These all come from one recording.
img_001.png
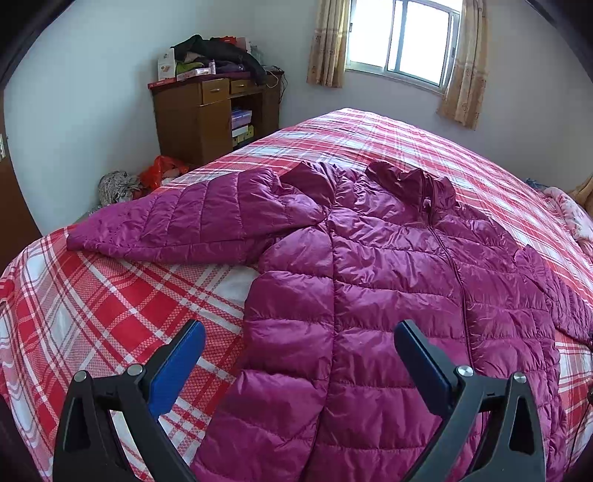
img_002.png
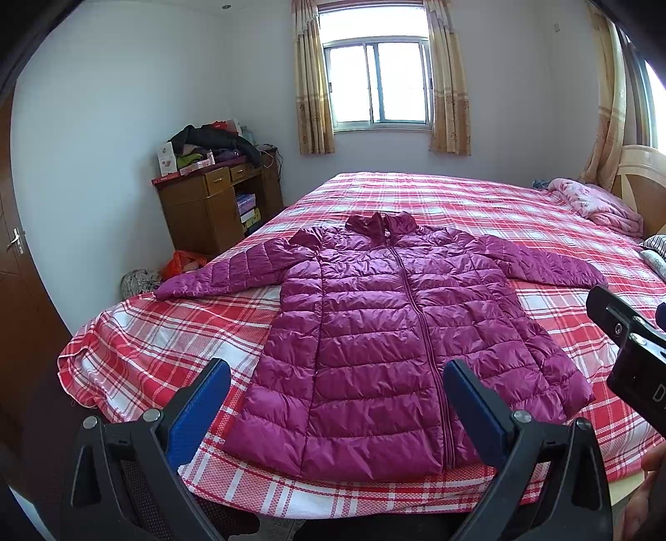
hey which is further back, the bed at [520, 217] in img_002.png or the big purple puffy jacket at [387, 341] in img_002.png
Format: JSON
{"answer": "bed"}
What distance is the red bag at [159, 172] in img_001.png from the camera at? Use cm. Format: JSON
{"answer_cm": 128.8}
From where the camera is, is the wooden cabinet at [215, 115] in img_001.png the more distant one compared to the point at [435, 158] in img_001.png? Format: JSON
{"answer": true}
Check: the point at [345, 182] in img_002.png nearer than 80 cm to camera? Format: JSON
{"answer": false}
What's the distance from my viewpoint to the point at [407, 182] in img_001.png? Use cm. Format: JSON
{"answer_cm": 34.0}
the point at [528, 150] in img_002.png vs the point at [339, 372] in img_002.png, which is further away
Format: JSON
{"answer": "point at [528, 150] in img_002.png"}
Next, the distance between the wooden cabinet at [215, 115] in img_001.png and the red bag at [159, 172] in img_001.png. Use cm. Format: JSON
{"answer_cm": 55.8}
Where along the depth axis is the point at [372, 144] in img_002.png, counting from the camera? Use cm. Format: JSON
{"answer_cm": 215.2}
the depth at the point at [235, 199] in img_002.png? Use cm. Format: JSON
{"answer_cm": 187.2}
